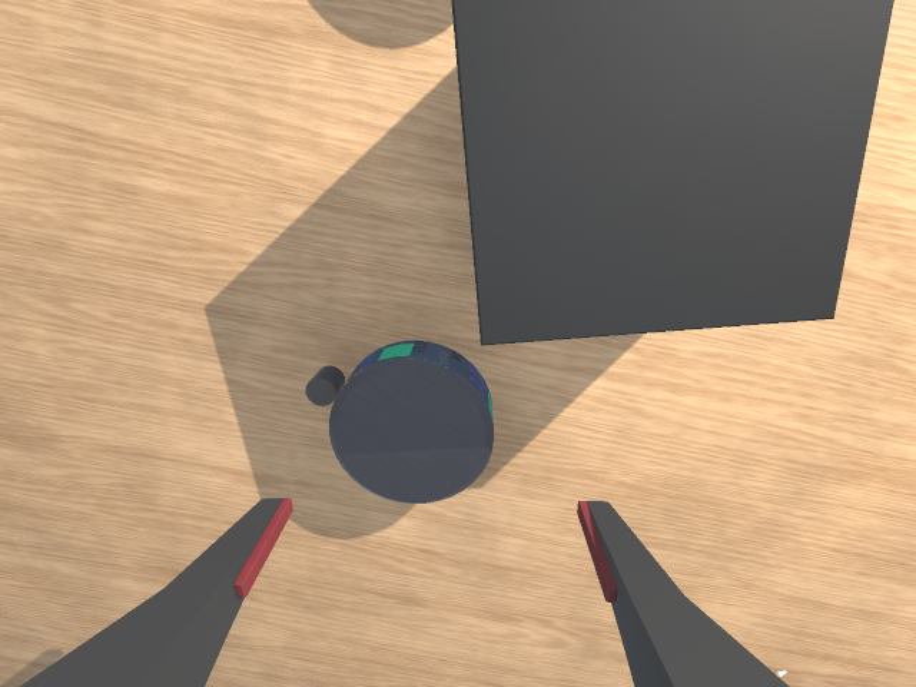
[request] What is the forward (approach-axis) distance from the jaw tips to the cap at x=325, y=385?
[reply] 11.2 centimetres
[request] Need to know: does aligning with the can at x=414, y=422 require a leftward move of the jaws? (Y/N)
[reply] Y
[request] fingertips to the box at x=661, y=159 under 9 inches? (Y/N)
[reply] Y
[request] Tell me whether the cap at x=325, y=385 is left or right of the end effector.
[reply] left
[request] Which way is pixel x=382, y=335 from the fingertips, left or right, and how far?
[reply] left: 3.8 centimetres
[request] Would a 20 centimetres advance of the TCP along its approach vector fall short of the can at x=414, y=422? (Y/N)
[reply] N
